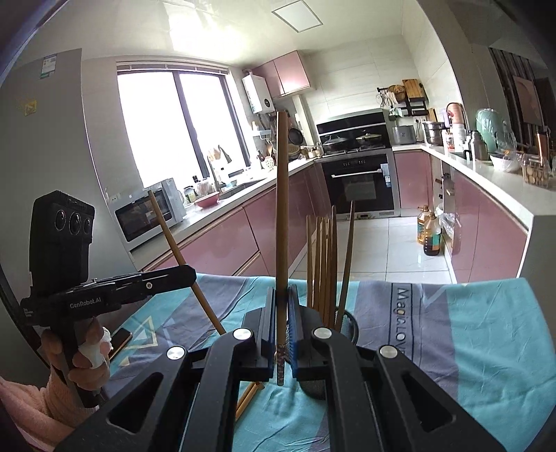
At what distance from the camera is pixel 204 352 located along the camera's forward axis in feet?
0.237

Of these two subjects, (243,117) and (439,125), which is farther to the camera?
(243,117)

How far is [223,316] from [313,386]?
0.862 ft

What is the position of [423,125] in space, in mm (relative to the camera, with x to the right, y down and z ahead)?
(1339, -1062, 1417)

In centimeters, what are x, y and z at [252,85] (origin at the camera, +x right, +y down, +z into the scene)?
(-31.0, -186.4, 206.7)

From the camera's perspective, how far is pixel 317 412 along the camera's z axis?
0.645 ft

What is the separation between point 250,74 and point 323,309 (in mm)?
2791

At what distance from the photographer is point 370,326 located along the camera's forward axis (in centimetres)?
28.8

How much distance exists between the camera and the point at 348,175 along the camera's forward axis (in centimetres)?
217.4

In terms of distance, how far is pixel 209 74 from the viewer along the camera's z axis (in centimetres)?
180.1

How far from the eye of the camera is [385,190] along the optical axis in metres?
2.061

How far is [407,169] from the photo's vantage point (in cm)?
182.7

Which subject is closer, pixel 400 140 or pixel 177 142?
pixel 177 142

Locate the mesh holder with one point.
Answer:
[351,327]

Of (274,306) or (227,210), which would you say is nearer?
(274,306)

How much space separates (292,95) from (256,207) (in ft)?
6.531

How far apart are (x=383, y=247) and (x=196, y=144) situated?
194.4 centimetres

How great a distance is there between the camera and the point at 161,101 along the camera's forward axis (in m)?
1.358
